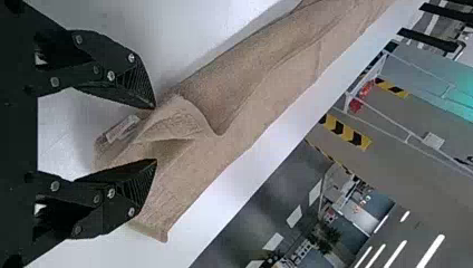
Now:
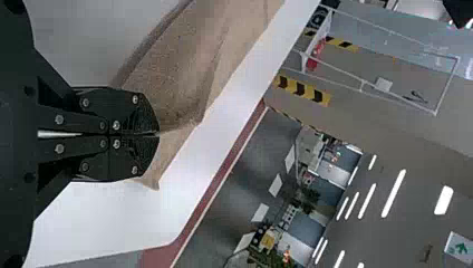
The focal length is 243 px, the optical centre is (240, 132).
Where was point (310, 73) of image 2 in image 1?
[353, 114]
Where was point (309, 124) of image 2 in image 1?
[342, 164]
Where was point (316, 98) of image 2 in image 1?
[354, 141]
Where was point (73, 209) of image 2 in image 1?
[73, 256]
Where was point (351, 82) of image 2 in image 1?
[397, 131]
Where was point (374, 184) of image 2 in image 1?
[404, 241]
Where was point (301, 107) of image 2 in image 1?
[337, 147]
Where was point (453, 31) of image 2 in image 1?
out of view
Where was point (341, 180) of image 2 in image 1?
[367, 225]
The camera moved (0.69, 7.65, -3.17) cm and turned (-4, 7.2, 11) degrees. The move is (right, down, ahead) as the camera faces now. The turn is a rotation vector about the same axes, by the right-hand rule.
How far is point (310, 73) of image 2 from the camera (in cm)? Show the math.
Match in image 1: (353, 114)
Lens distortion: small
Corrected for the turn = (353, 114) rotated by (4, -7.2, -11) degrees = (312, 80)
Parallax in y = 80 − 73 = 7 px, too small to triangulate
Depth ≈ 237.0 cm
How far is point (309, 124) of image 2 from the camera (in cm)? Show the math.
Match in image 1: (342, 164)
Lens distortion: small
Corrected for the turn = (342, 164) rotated by (4, -7.2, -11) degrees = (310, 130)
Parallax in y = 130 − 124 = 6 px, too small to triangulate
Depth ≈ 299.5 cm
